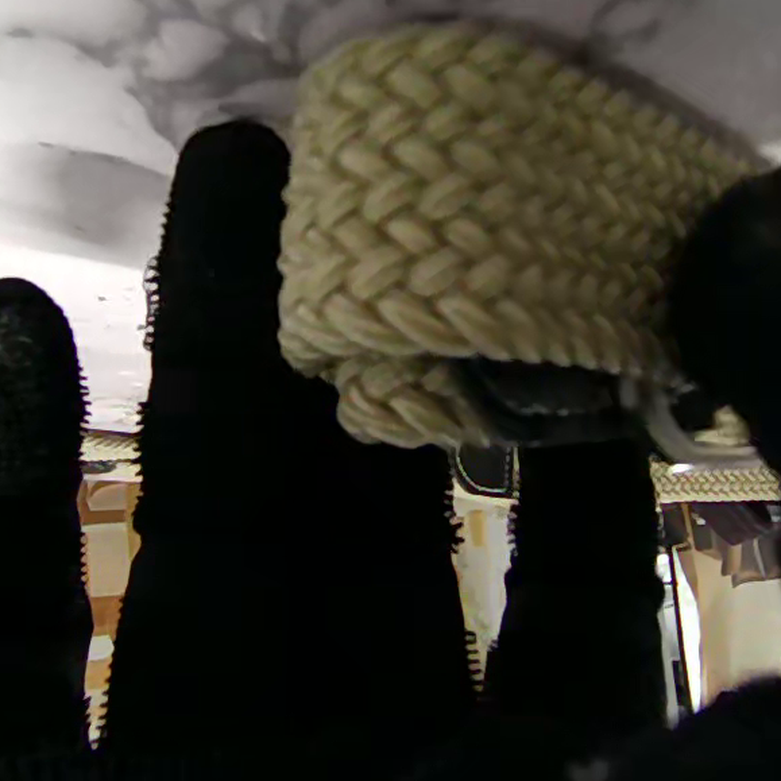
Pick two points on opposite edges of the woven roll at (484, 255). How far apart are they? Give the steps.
True span ~ 4.3 cm
Edge pixels: (291, 176), (664, 329)
Span in the image = sqrt((664 - 291)**2 + (329 - 176)**2) = 403 px
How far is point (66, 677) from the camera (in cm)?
10.2
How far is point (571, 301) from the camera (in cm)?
7.2
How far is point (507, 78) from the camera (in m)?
0.07
